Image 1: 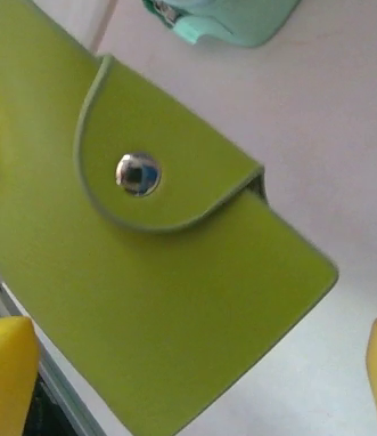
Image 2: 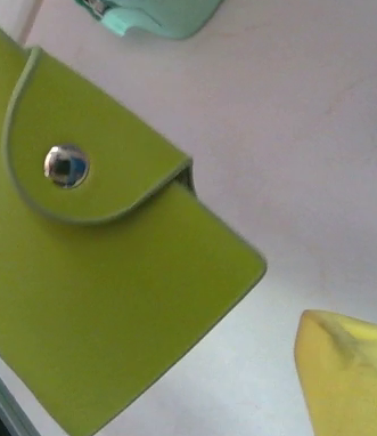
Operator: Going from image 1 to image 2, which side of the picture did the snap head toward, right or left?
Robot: Left
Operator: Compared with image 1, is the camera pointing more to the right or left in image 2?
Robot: Right
